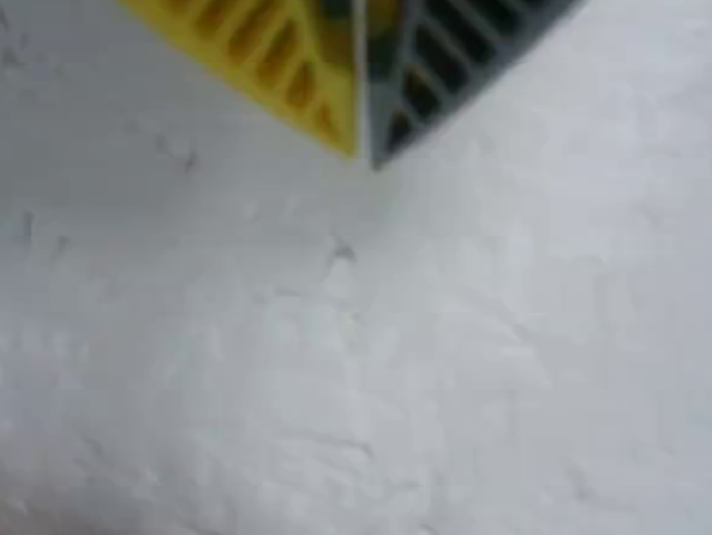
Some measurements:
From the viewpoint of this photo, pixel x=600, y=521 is 6 inches away.
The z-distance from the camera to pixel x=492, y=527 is 6 inches.
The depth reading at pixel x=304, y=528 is 6 inches.
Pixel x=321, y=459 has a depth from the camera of 6 inches.
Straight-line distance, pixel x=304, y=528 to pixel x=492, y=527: 2 inches.
